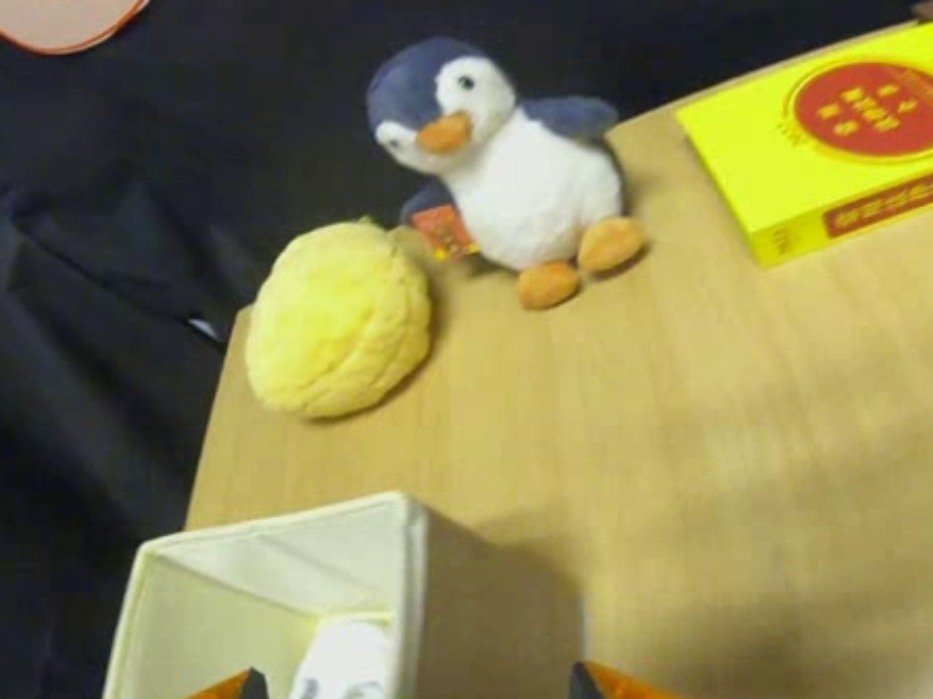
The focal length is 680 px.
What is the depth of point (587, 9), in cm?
51.7
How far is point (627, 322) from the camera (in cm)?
43.3
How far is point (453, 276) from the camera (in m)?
0.56
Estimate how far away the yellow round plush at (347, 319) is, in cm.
49.7
